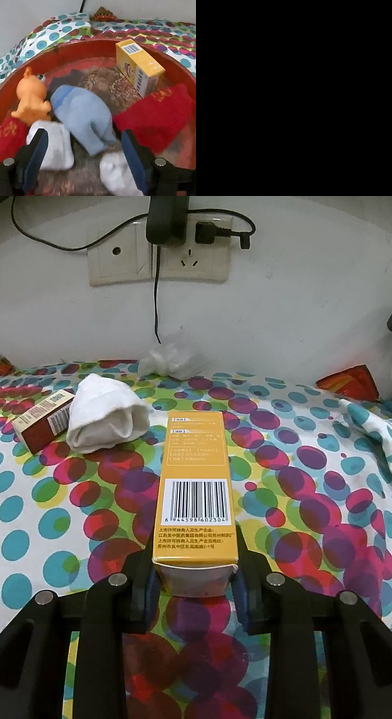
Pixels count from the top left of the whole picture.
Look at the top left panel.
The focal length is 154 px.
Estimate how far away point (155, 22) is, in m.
0.371
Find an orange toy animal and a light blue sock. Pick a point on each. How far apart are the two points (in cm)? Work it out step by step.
Orange toy animal: pixel (31, 97), depth ~ 19.2 cm
Light blue sock: pixel (84, 115), depth ~ 16.2 cm
Difference across the image ~ 7.1 cm
Depth difference = 19.2 - 16.2 = 3.0 cm
Total distance = sqrt(difference across the image**2 + depth difference**2) = sqrt(7.1**2 + 3.0**2) = 7.7 cm
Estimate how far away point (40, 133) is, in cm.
10.7
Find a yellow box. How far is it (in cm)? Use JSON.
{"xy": [139, 67], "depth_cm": 19.6}
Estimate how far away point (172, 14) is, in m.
0.357
